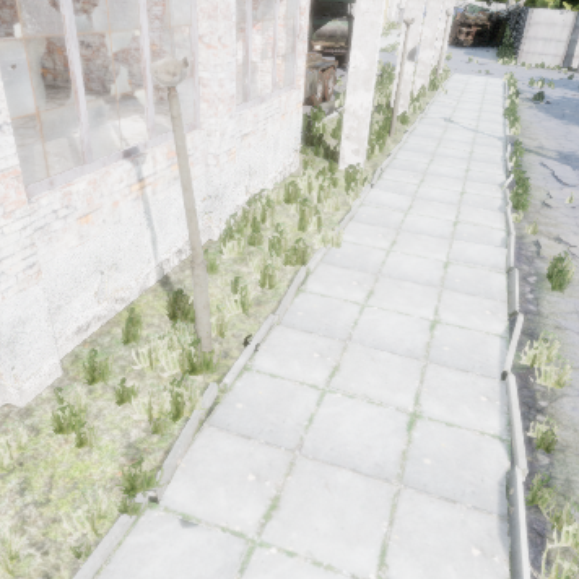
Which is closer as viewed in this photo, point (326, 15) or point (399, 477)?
point (399, 477)

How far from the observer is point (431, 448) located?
5193 mm

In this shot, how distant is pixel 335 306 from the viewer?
7.43m

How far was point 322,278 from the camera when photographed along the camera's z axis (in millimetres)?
8123

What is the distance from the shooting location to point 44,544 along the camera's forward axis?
4.13 meters

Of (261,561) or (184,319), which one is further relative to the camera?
(184,319)

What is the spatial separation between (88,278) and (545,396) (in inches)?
218

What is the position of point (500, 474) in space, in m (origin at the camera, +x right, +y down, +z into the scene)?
(2.03, 1.78, 4.95)

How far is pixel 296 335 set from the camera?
676 cm

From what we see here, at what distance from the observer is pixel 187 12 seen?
7.47m

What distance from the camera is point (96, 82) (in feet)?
44.7

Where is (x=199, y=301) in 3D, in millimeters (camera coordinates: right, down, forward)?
(-983, 136, 5727)

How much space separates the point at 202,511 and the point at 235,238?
15.8 ft

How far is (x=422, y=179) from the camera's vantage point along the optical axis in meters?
12.8

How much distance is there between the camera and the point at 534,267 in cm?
890

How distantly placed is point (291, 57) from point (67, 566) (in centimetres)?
1071

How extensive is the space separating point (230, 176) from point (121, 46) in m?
6.52

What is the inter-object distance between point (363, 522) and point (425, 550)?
54 cm

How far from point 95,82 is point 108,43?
43.4 inches

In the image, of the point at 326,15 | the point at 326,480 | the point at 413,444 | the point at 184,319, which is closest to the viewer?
the point at 326,480

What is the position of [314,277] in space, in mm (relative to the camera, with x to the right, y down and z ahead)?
(403, -188, 8150)

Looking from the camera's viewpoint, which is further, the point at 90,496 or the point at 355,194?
the point at 355,194

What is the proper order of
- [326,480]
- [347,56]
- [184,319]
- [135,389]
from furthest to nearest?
[347,56] → [184,319] → [135,389] → [326,480]
